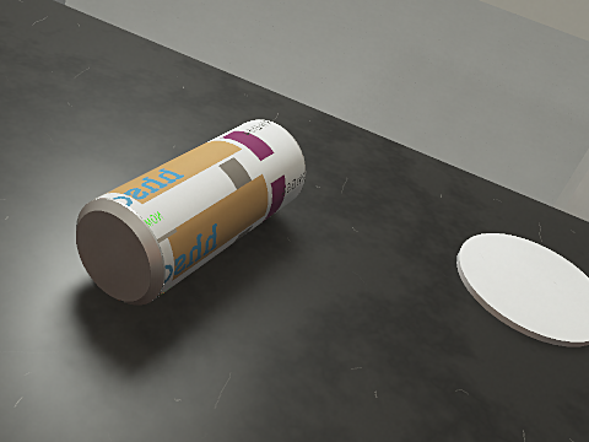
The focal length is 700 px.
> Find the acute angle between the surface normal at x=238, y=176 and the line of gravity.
31°
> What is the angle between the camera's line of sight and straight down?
56°
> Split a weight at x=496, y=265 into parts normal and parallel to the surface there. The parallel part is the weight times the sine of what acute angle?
0°
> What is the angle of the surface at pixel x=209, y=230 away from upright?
26°
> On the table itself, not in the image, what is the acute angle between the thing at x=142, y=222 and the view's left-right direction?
59°
